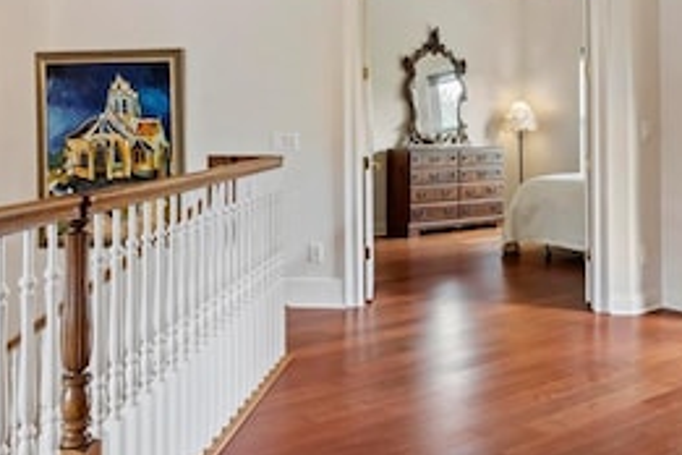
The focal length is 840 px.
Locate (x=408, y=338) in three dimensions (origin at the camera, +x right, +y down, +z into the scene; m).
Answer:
(0.38, 0.59, 4.63)

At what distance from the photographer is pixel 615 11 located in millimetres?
4885

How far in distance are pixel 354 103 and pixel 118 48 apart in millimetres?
1597

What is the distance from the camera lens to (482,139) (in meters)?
9.53

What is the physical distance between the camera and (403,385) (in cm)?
383

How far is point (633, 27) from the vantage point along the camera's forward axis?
489cm

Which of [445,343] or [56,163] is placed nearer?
[445,343]

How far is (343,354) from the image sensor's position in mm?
4358

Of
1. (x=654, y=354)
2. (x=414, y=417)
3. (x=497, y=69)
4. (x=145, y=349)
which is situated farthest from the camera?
(x=497, y=69)

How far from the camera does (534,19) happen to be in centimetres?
967

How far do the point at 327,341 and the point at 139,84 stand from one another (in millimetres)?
2151

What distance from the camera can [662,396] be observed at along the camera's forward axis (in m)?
3.61

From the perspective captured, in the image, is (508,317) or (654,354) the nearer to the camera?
(654,354)

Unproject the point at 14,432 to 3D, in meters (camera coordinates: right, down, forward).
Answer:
(-0.74, 0.46, 2.00)

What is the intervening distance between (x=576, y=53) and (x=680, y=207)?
4.56 metres

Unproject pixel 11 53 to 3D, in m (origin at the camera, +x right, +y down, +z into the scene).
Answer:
(-2.16, -1.15, 5.52)

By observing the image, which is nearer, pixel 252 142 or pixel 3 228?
pixel 3 228

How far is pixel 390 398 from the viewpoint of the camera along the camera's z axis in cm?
366

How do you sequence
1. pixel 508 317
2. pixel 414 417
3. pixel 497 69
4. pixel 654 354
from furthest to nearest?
1. pixel 497 69
2. pixel 508 317
3. pixel 654 354
4. pixel 414 417

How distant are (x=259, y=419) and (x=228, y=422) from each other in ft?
0.50

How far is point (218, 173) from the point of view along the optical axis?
10.5ft

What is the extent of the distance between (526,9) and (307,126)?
5.41 metres

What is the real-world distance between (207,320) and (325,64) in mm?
2540
